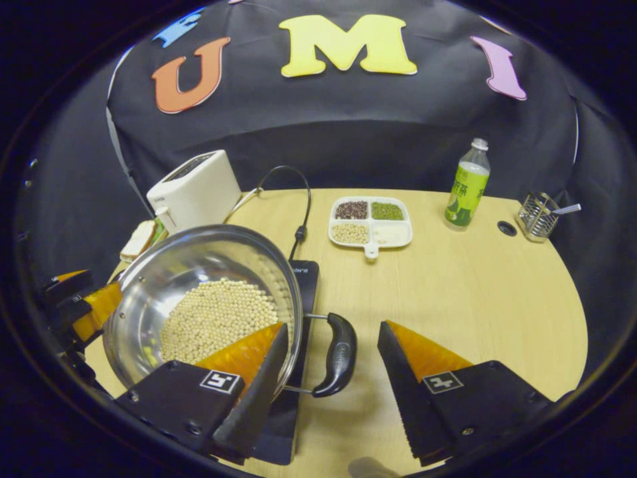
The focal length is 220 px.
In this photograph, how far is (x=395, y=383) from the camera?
8.8cm

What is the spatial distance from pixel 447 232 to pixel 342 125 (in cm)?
39.9

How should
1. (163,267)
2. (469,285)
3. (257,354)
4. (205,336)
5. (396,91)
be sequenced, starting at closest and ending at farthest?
(257,354), (205,336), (163,267), (469,285), (396,91)

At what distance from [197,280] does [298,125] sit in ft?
1.57

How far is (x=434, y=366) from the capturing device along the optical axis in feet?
0.25

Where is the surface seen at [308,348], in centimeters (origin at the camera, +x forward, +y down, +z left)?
(24.6, 16.2, 1.5)

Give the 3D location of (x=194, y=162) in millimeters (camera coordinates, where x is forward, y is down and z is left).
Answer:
(438, -219, 314)

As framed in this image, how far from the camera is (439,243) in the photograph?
36.1 cm

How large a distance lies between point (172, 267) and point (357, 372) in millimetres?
299

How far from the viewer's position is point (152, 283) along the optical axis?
231mm

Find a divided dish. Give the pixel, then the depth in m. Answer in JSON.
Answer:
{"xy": [370, 222], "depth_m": 0.399}

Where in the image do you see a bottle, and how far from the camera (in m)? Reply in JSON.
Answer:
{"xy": [466, 186], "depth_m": 0.308}

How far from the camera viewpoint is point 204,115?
44.9cm

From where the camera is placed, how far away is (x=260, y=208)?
50.5 cm

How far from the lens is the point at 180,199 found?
325 mm

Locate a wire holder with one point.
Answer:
(536, 216)

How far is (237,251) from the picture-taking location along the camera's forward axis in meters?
0.26

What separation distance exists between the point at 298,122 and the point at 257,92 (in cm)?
15.4

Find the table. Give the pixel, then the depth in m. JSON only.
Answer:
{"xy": [470, 299], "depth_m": 0.264}

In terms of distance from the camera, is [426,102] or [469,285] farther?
[426,102]
